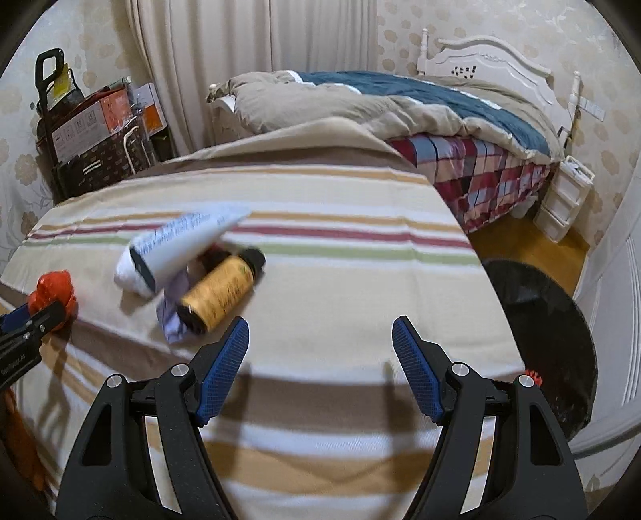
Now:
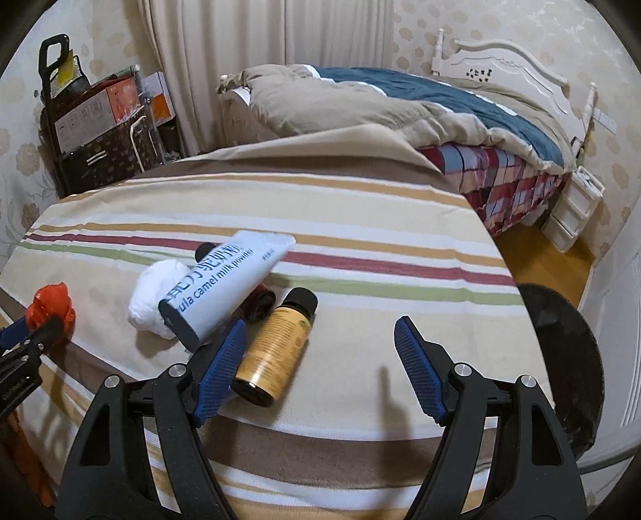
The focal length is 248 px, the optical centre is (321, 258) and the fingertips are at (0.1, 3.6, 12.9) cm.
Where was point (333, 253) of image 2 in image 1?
[290, 225]
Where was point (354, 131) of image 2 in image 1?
[318, 124]
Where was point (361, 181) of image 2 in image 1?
[322, 167]
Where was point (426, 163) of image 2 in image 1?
[386, 149]
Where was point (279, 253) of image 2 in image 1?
[233, 219]
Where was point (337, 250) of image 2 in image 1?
[295, 222]
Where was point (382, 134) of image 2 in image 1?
[343, 125]
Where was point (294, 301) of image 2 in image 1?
[242, 256]
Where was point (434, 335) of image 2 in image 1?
[379, 288]
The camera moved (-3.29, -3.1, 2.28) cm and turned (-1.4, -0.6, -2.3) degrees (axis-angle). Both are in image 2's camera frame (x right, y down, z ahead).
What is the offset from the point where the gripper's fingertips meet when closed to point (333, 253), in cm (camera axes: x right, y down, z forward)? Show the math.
In image 1: (290, 225)
Lens distortion: small
Corrected for the turn = (290, 225) rotated by (1.4, 0.6, 2.3) degrees = (294, 218)
Shift in x = 294 - 333 = -39 px
Pixels from centre = 294 - 321 = -27 px
Depth = (focal length · move right - pixels from centre · move ahead) / shift = (248 · (-3.29) - (-27) · 2.28) / (-39) = (-815.92 - (-61.56)) / (-39) = -754.36 / (-39) = 19.3 cm
Right of the camera = (x - centre x) · depth / focal length = (333 - 321) · 19.3 / 248 = 0.9 cm
Down from the camera = (y - centre y) · depth / focal length = (253 - 258) · 19.3 / 248 = -0.4 cm
Offset = (right, down, depth) - fingertips = (0.9, -0.4, 19.3) - (0.1, 3.6, 12.9) = (0.8, -4.0, 6.4) cm
Between the fingers? no
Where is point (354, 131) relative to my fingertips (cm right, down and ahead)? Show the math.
In image 1: (318, 124)
Lens distortion: too large to triangulate
Depth ≈ 25.5 cm
Right of the camera ≈ 3.8 cm
Down from the camera ≈ -14.6 cm
Offset = (right, down, depth) - fingertips = (3.8, -14.6, 25.5) - (0.1, 3.6, 12.9) = (3.7, -18.2, 12.6) cm
Between the fingers? no
